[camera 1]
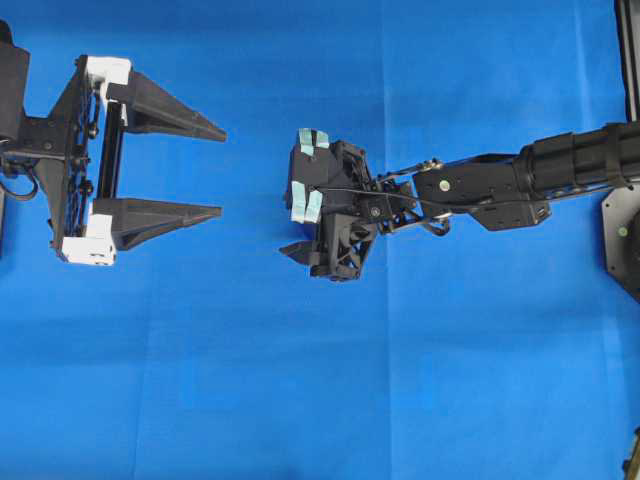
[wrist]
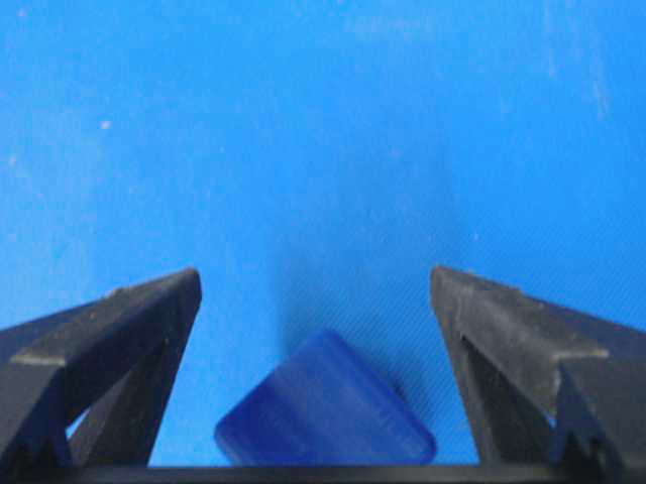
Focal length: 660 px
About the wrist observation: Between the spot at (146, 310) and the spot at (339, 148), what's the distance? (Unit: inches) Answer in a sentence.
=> distance from the spot at (146, 310) to the spot at (339, 148) is roughly 4.4 inches
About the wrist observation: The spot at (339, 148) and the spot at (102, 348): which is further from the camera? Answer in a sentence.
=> Between the spot at (339, 148) and the spot at (102, 348), the greater distance from the camera belongs to the spot at (339, 148).
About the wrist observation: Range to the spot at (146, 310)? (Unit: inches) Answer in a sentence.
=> The distance between the lens and the spot at (146, 310) is 4.9 inches.
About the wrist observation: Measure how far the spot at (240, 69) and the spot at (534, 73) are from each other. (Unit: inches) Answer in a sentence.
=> The Euclidean distance from the spot at (240, 69) to the spot at (534, 73) measures 3.9 inches.
